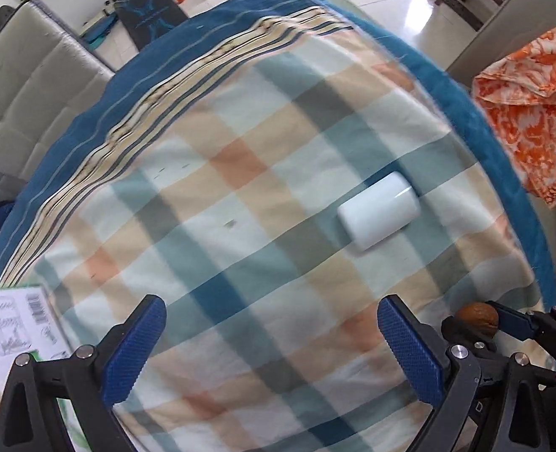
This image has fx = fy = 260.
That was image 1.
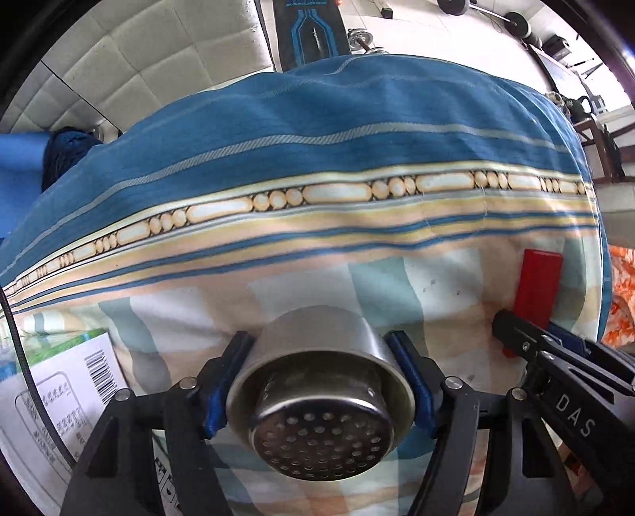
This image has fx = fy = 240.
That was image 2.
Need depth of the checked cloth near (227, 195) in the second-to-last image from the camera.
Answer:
The depth is 17.1 centimetres.
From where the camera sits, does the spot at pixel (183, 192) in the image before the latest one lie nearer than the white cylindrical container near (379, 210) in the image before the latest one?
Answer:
No.
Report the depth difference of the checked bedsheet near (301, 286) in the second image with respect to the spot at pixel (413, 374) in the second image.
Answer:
Just about 2.4 centimetres.
